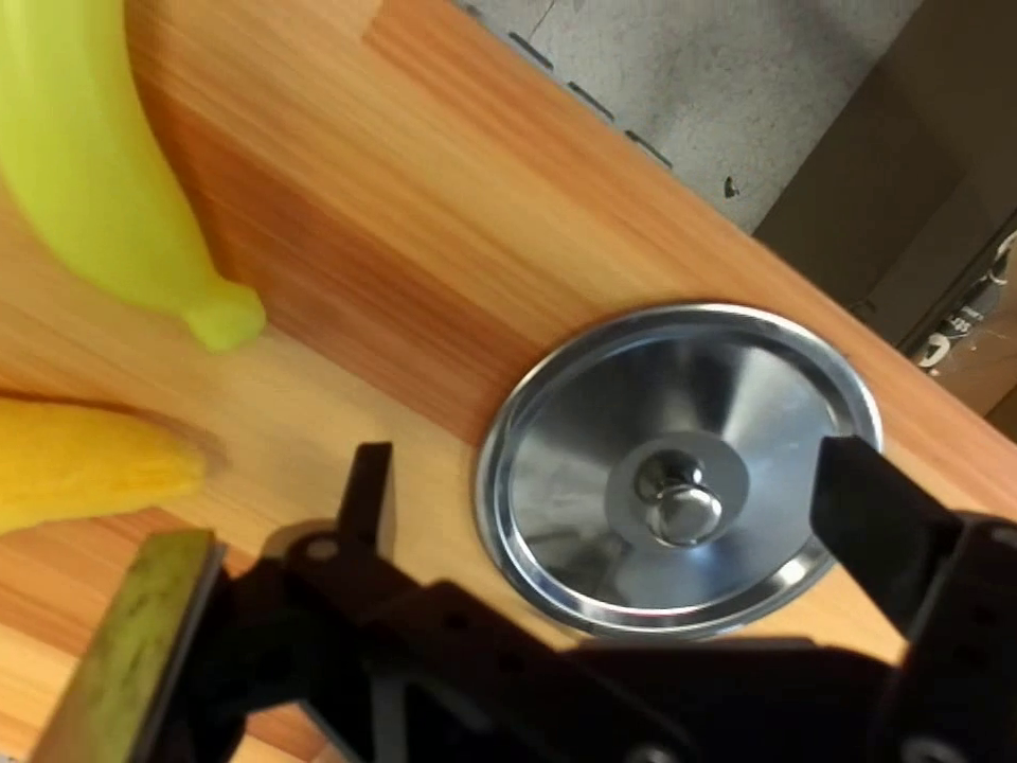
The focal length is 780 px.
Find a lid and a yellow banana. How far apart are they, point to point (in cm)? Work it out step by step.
Lid: at (653, 446), depth ≈ 19.3 cm
Yellow banana: at (36, 49), depth ≈ 13.1 cm
Gap across the image ≈ 13.8 cm
Depth gap = 19.3 - 13.1 = 6.2 cm
Distance = √(gap across the image² + depth gap²) = √(13.8² + 6.2²) = 15.1 cm
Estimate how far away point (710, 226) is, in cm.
17.2
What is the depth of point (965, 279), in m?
0.403
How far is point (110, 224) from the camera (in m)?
0.147
